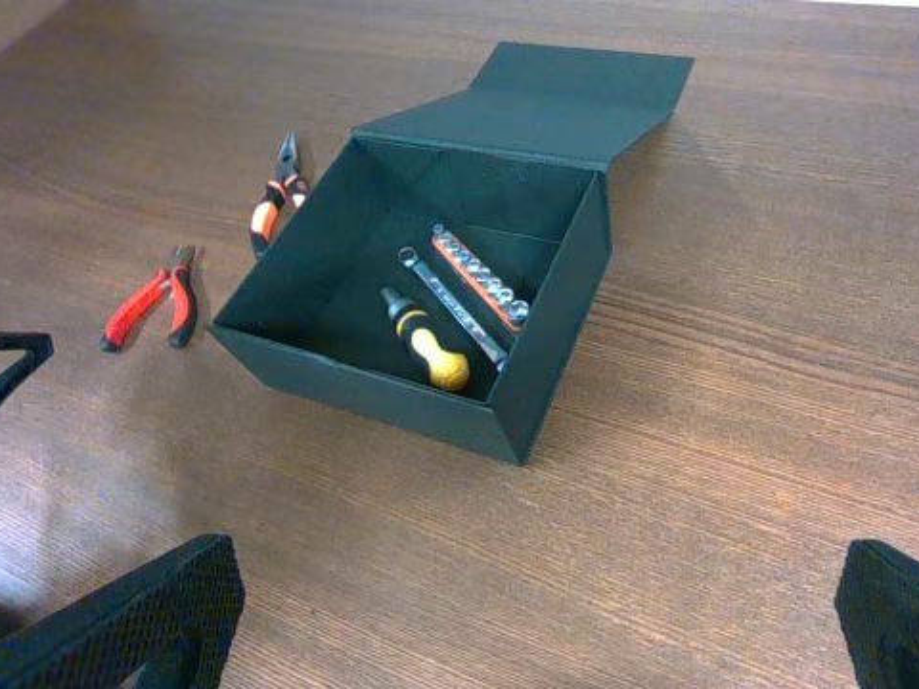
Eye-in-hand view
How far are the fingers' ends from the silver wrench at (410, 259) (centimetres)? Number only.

41.3

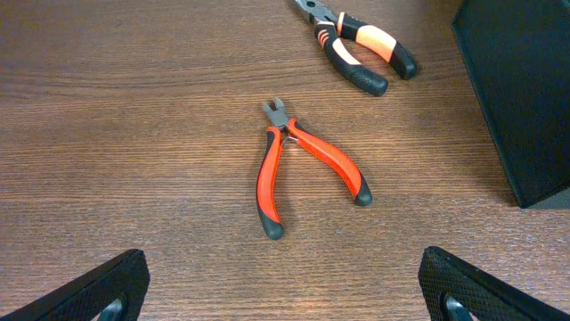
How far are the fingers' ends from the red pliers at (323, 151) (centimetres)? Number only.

11.7

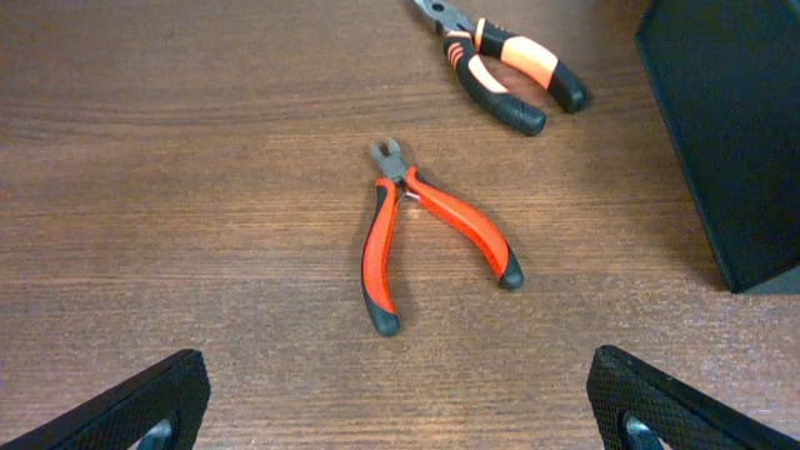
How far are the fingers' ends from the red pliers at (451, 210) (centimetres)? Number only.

11.9

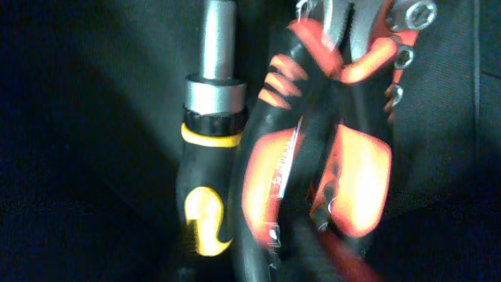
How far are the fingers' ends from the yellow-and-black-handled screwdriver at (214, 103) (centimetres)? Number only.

4.9

